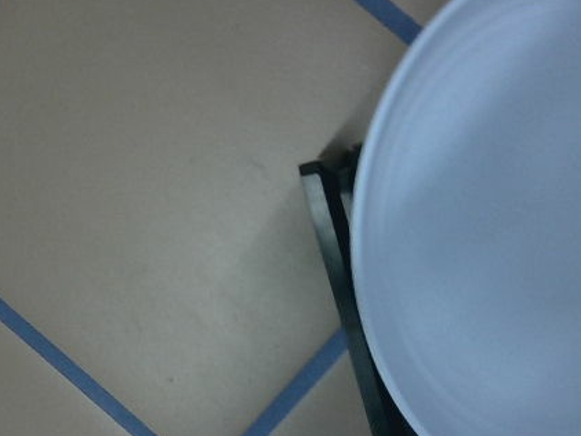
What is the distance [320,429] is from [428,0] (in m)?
0.21

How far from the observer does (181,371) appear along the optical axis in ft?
1.07

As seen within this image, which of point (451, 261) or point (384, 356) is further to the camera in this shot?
point (451, 261)

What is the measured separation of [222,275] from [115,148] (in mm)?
82

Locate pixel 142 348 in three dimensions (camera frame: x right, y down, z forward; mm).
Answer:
(-76, 67, 326)

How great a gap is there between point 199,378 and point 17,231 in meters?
0.12

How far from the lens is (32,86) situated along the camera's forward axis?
315mm

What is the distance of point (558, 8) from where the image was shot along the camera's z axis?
242mm

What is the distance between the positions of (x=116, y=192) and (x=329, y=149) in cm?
10.8

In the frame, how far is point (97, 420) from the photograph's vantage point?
33.4cm

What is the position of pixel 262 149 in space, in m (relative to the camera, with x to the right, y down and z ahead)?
(-0.013, -0.032, 0.305)

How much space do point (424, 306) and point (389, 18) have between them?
12.8 cm

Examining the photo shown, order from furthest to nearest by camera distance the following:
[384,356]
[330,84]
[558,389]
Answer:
[330,84], [558,389], [384,356]

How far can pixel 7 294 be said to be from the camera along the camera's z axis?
1.087 feet

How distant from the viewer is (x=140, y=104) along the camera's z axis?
309 millimetres

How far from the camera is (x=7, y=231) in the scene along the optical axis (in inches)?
12.86

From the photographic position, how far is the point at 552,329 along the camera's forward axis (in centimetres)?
27.3

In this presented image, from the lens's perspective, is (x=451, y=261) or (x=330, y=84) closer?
(x=451, y=261)

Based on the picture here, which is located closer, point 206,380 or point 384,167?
point 384,167

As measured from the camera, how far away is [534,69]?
25.7 centimetres

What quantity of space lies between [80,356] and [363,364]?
0.17 metres

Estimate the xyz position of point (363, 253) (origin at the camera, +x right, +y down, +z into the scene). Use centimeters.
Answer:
(2.6, 1.2, 22.6)

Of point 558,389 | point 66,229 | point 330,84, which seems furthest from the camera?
point 66,229
